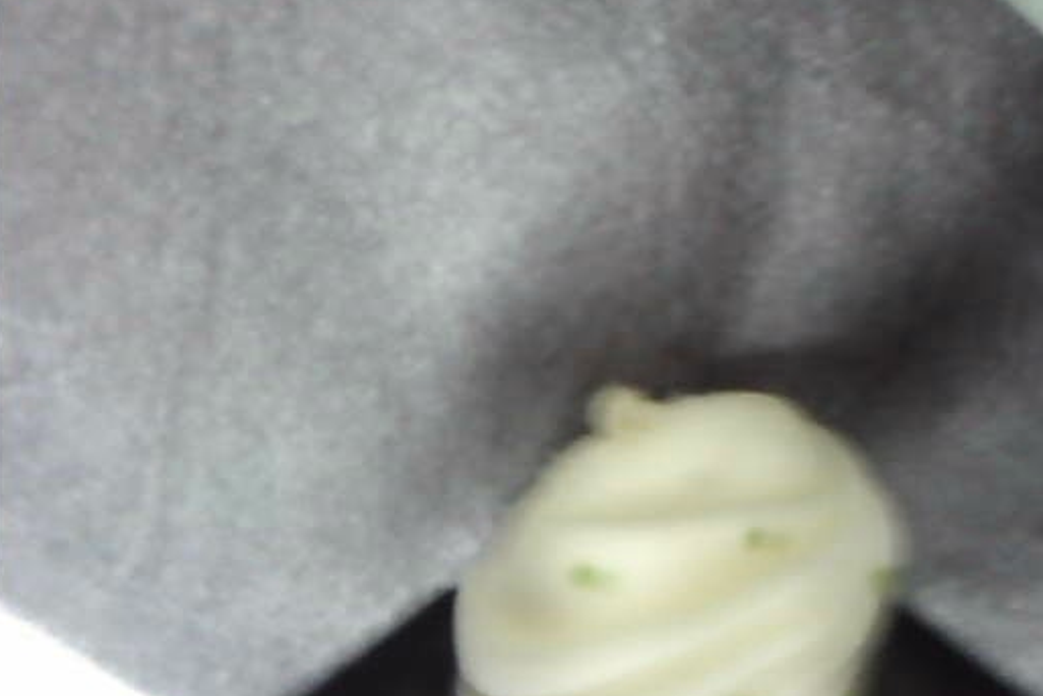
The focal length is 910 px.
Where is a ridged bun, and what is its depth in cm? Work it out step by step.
Pixel: (680, 621)
Opposite edges: (476, 565), (864, 668)
Span in the image = sqrt((864 - 476)**2 + (668 - 565)**2) = 401 px
Actual span ~ 4.4 cm
Depth = focal length * actual span / span in the image = 910 * 4.4 / 401 = 10.0 cm
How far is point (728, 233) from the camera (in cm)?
11.5
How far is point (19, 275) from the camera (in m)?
0.120
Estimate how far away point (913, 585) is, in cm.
13.0
